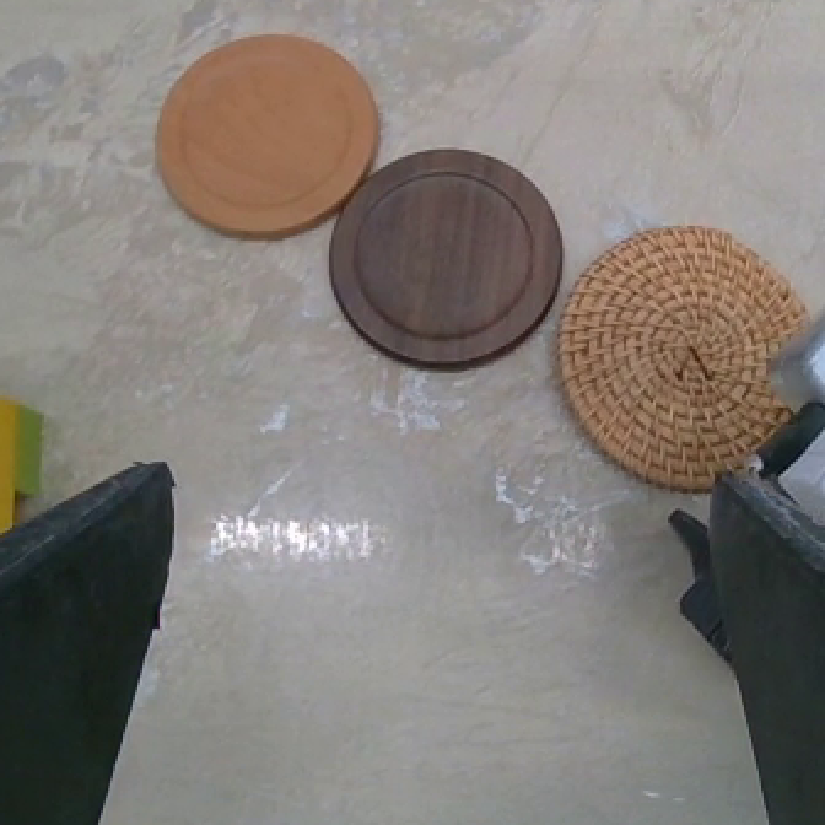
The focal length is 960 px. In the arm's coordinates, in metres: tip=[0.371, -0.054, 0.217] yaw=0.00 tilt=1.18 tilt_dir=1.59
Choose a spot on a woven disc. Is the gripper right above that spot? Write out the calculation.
Woven disc: at (676, 327)
Where the gripper would land: (483, 590)
Gap right in the picture ≈ 0.072 m
Gap up in the picture ≈ 0.094 m
Picture right, in the arm's axes = (cos(yaw), sin(yaw)) = (cos(0.00), sin(0.00)) = (1.000, 0.000)
Picture up, in the arm's axes = (-sin(yaw), cos(yaw)) = (0.000, 1.000)
Move = gap right · picture right + gap up · picture up = 0.072 · (1.000, 0.000) + 0.094 · (0.000, 1.000) = (0.072, 0.094) m
New position = tip + move = (0.371, -0.054) + (0.072, 0.094) = (0.443, 0.040) m
Length of the move = √(0.072² + 0.094²) = 0.118 m
Lined up (within 0.02 m)? 0.118 ≥ 0.02, so no
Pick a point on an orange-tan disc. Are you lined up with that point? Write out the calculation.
Orange-tan disc: at (266, 143)
Where the gripper would land: (483, 590)
Gap right in the picture ≈ -0.087 m
Gap up in the picture ≈ 0.172 m
Picture right, in the arm's axes = (cos(yaw), sin(yaw)) = (cos(0.00), sin(0.00)) = (1.000, 0.000)
Picture up, in the arm's axes = (-sin(yaw), cos(yaw)) = (0.000, 1.000)
Move = gap right · picture right + gap up · picture up = -0.087 · (1.000, 0.000) + 0.172 · (0.000, 1.000) = (-0.087, 0.172) m
New position = tip + move = (0.371, -0.054) + (-0.087, 0.172) = (0.284, 0.118) m
Length of the move = √((-0.087)² + 0.172²) = 0.193 m
Lined up (within 0.02 m)? 0.193 ≥ 0.02, so no
